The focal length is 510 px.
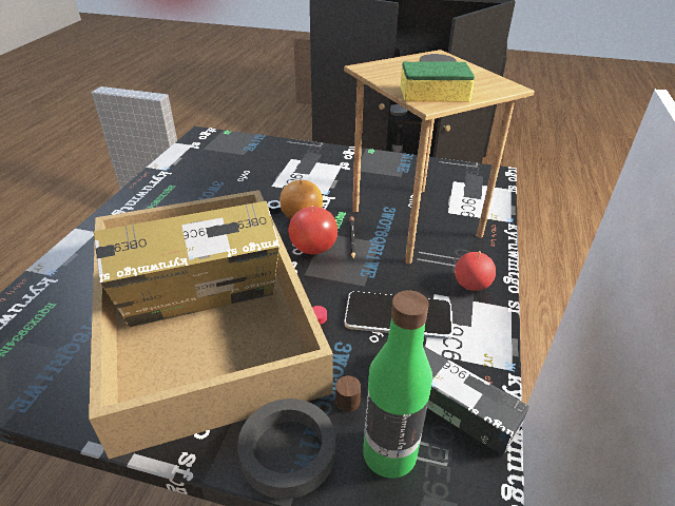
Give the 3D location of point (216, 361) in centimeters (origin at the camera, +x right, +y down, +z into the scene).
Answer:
(-15.8, 14.1, 66.1)

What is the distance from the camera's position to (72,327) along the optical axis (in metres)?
0.709

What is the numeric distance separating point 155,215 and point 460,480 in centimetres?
58.5

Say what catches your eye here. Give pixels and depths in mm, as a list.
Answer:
- box (474, 404): 569 mm
- bottle (399, 390): 454 mm
- sponge (437, 81): 664 mm

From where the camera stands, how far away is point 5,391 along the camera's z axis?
624mm

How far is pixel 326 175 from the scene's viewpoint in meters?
1.052

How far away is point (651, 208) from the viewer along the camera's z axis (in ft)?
2.816

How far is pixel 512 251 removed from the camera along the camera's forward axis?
0.856m

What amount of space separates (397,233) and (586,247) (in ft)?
5.644

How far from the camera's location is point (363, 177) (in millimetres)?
1046

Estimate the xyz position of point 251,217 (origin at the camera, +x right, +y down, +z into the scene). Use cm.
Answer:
(-10.7, -4.4, 62.8)

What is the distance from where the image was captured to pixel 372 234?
890mm

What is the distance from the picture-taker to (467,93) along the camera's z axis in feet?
2.212

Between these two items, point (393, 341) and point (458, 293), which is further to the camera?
point (458, 293)

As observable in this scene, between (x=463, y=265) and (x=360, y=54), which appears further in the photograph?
(x=360, y=54)

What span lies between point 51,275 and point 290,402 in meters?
0.466

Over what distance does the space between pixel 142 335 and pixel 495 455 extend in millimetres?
475

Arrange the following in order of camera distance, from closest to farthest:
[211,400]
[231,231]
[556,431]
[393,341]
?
1. [393,341]
2. [211,400]
3. [231,231]
4. [556,431]
